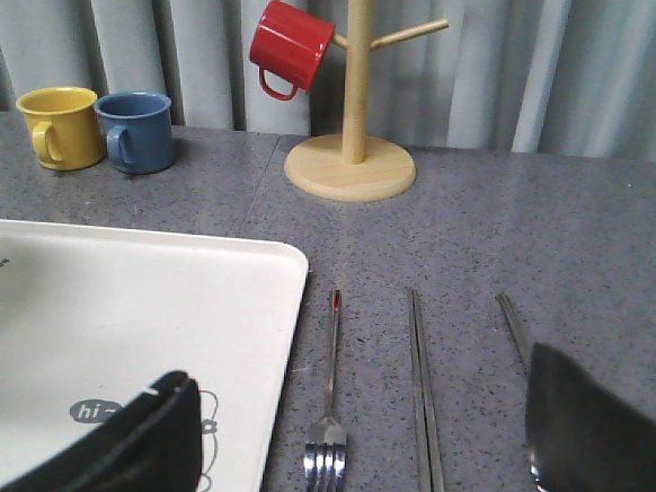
Input: Say how far the tool tip is from the long shiny silver utensil handle at pixel (432, 486).
Output: 22.9 centimetres
Input: Question for the scene: gripper goes 50 centimetres ahead in its facing direction — is the slim silver utensil handle at pixel (334, 292) still beyond it? Yes or no?
Output: no
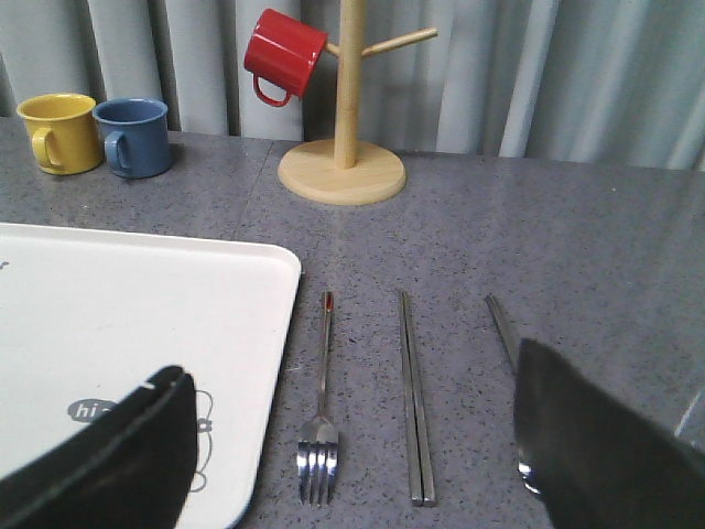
Input: Say how far the tool tip is from the long shiny silver utensil handle at pixel (422, 485).
Output: 22.9 centimetres
Input: Question for the scene: gripper goes 50 centimetres ahead in its facing direction — is the tray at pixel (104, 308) still beyond it? Yes or no?
Output: no
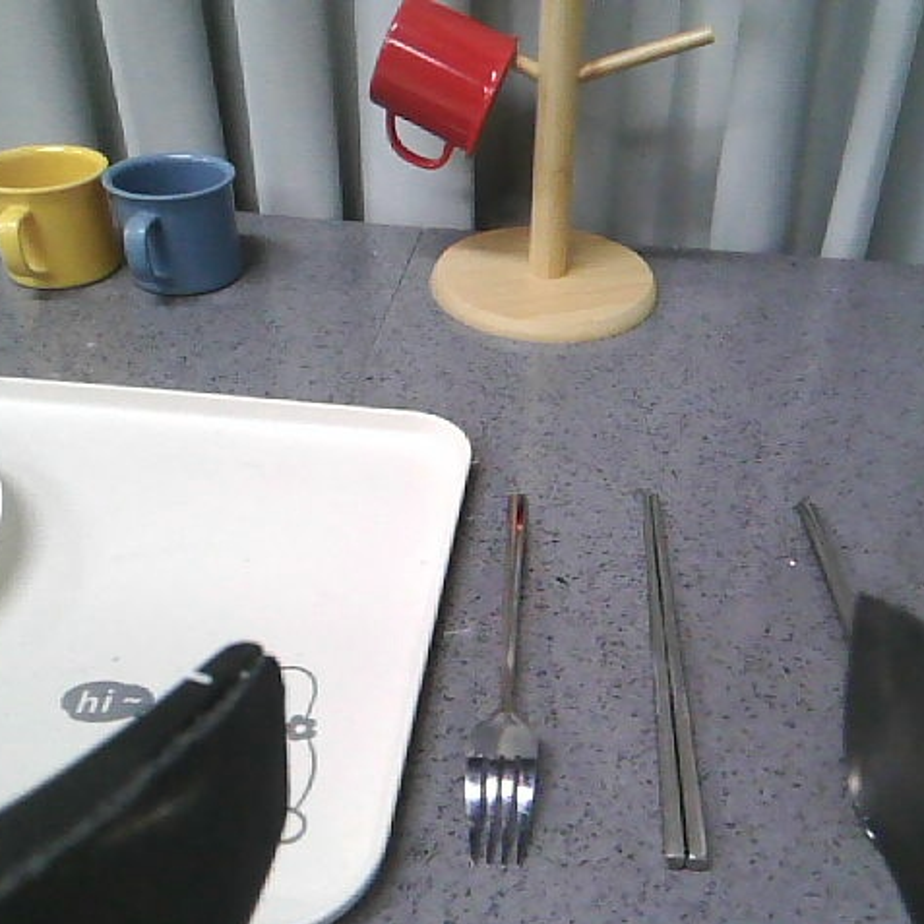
Input: Say how far the tool tip is from the slim silver utensil handle at pixel (514, 566).
Output: 30.0 centimetres
Input: Question for the scene: gripper goes 8.8 centimetres ahead in its facing direction — is the long shiny silver utensil handle at pixel (686, 851) still beyond it? Yes or no?
Output: yes
